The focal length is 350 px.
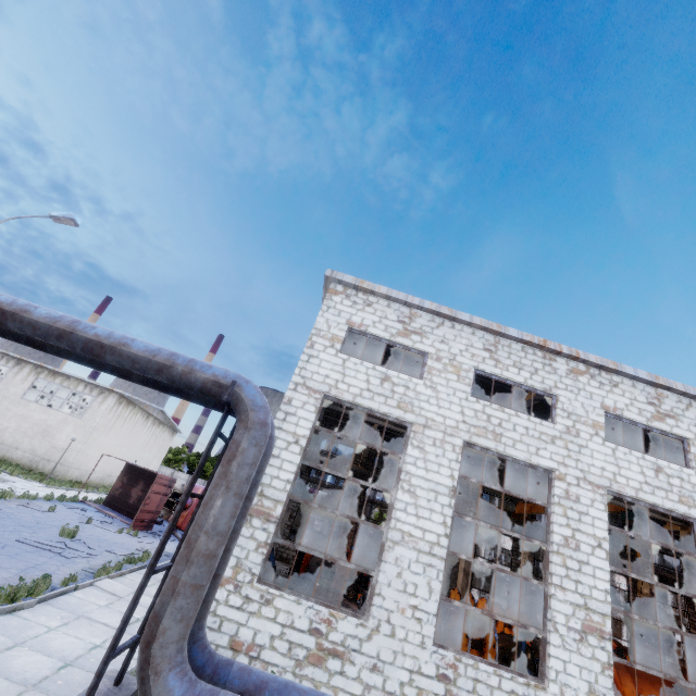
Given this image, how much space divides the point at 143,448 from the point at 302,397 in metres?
36.0

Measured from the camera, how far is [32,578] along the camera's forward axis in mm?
9055

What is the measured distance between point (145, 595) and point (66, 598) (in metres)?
2.54

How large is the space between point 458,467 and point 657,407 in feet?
25.1

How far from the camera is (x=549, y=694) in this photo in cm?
821

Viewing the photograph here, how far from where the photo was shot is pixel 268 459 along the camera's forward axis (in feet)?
21.9

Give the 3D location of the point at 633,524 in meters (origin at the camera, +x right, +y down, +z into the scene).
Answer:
(13.69, 8.47, 16.69)

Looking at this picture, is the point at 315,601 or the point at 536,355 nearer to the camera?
the point at 315,601

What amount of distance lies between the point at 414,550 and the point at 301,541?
5358 cm

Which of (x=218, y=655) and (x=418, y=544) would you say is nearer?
(x=218, y=655)

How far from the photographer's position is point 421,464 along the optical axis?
33.4 ft

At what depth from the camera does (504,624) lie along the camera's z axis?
20438mm

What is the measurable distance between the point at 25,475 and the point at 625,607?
35331 millimetres

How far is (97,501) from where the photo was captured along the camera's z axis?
78.0 feet

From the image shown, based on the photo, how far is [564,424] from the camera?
36.9 feet

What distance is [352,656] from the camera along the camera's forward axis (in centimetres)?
810

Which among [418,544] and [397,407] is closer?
[418,544]

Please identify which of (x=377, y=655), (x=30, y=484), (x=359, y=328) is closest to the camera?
(x=377, y=655)

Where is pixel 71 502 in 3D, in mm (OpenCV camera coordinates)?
(-17050, 9546, 21438)

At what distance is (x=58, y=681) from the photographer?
5.80 m

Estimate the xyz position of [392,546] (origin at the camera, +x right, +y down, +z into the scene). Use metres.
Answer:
(1.16, 5.23, 9.17)

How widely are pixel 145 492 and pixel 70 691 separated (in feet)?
65.0

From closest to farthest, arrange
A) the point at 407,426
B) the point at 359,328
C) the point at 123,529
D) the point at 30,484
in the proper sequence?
1. the point at 407,426
2. the point at 359,328
3. the point at 123,529
4. the point at 30,484
